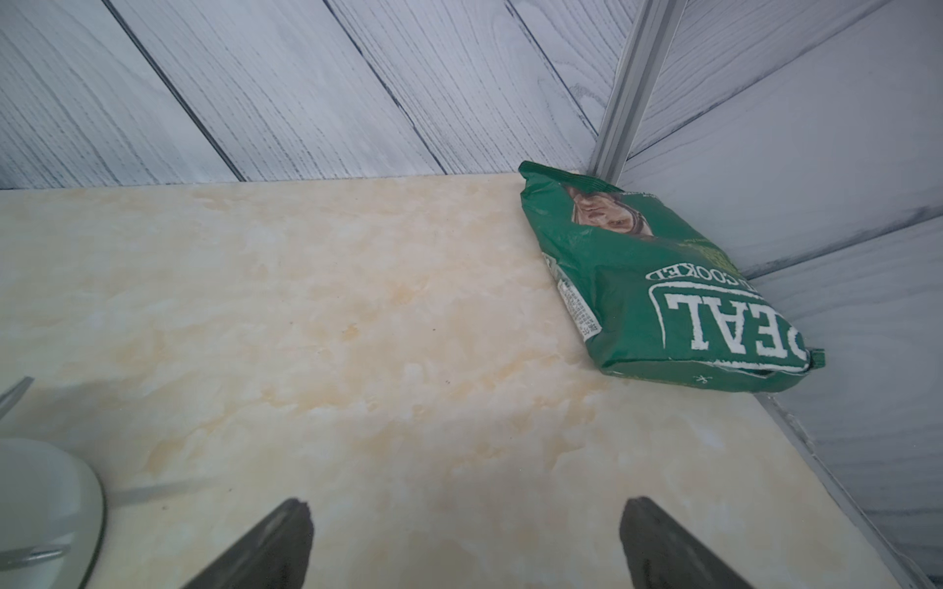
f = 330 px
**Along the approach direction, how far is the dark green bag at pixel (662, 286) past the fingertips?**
Roughly 5.1 inches ahead of the tips.

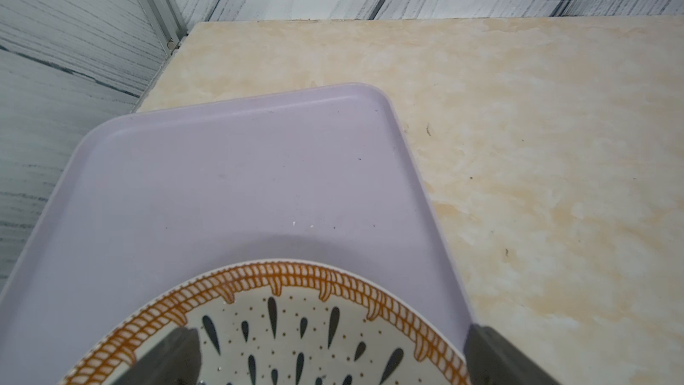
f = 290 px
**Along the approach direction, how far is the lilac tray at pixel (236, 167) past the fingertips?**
Roughly 5.4 inches ahead of the tips.

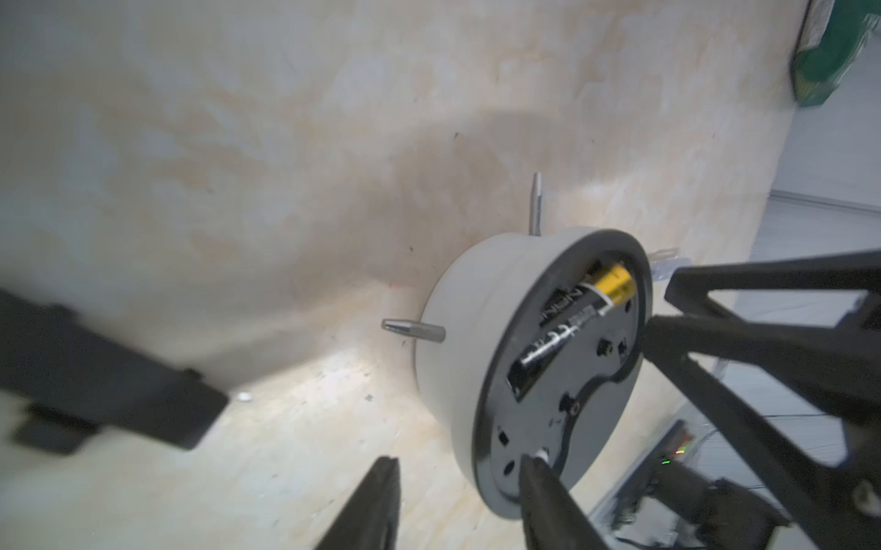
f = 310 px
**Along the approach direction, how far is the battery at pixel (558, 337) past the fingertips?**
Roughly 0.9 inches ahead of the tips.

